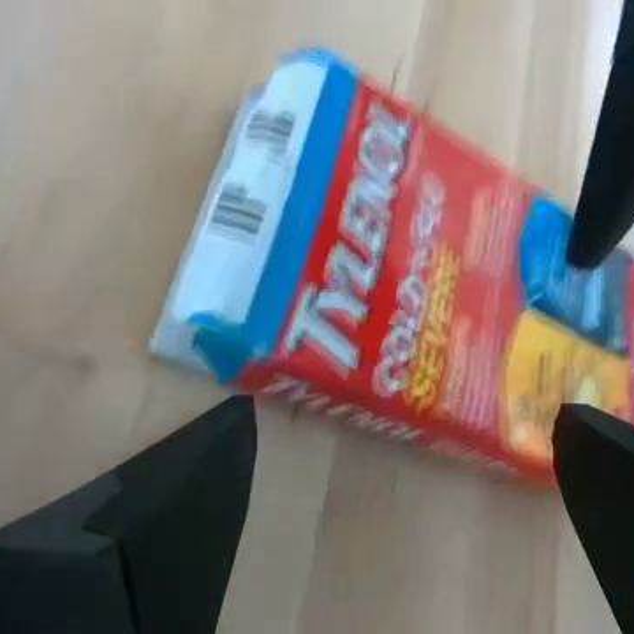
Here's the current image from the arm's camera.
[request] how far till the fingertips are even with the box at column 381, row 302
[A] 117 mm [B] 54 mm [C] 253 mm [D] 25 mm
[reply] D
